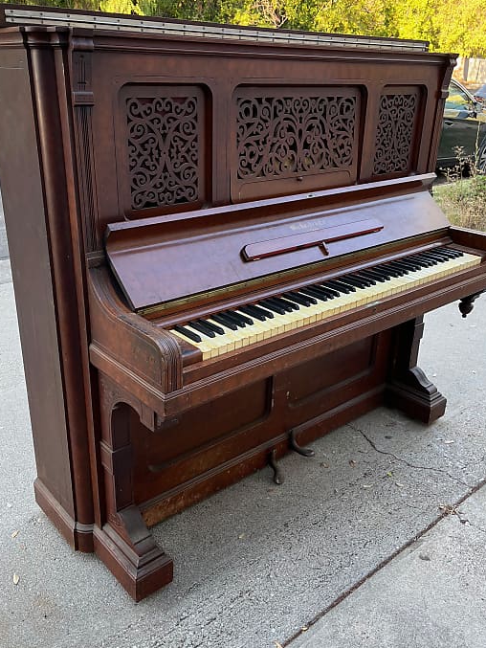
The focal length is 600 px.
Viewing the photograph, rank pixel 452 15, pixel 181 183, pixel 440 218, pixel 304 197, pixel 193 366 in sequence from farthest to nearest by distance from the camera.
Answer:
pixel 452 15 > pixel 440 218 > pixel 304 197 > pixel 181 183 > pixel 193 366

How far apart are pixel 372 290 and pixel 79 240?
1.10 m

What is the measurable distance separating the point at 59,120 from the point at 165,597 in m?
1.58

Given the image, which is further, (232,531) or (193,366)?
(232,531)

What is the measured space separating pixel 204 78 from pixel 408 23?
11961mm

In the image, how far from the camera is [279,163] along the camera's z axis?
2.27m

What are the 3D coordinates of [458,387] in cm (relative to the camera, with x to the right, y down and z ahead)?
(126, 37, 354)

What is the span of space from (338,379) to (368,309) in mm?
876

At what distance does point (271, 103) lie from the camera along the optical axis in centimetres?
217

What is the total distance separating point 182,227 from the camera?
6.52 feet

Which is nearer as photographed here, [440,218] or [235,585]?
[235,585]

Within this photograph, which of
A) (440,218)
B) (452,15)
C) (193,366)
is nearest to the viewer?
(193,366)

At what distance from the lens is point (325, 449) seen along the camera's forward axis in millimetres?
2942

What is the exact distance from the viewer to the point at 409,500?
262 cm

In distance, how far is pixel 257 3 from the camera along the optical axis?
11297mm

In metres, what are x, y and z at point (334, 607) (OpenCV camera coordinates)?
(0.31, 0.96, 2.06)

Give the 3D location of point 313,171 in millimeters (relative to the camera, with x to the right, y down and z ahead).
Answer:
(283, -613, 2415)

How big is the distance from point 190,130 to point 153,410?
0.92 meters

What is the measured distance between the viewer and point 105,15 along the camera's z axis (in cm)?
167

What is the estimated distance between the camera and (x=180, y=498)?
95.7 inches

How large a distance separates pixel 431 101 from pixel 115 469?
2.13 m

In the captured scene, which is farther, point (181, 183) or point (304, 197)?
point (304, 197)

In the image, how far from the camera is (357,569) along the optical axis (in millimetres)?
2225
